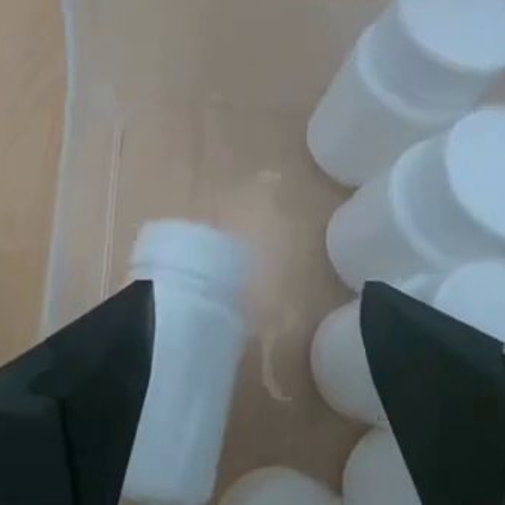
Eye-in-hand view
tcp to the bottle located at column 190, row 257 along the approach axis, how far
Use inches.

0.9 in.

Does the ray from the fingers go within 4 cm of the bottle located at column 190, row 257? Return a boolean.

True

